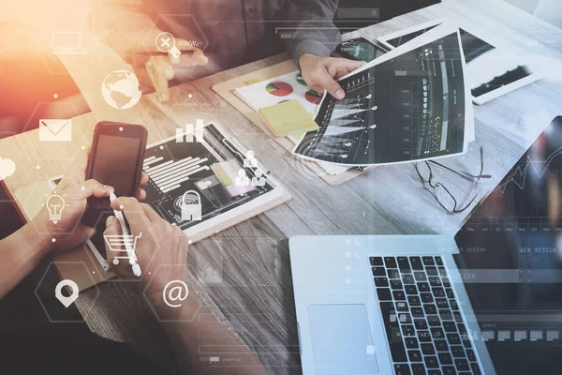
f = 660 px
What width must the gripper clear to close on the black smartphone located at column 115, row 162?
Answer:
approx. 6.5 cm
Say which is more distant from the camera: the white pen located at column 126, row 243 or the white tablet located at column 480, row 62.
Answer:
the white tablet
So how far away from us is the black smartphone located at column 115, row 162 in this picture?
Answer:
approx. 79.1 cm
Whats the length of the white tablet located at column 480, row 62
Answer:
approx. 22.8 cm
Please, the length of the black smartphone located at column 115, row 162?
Answer:
approx. 13.0 cm
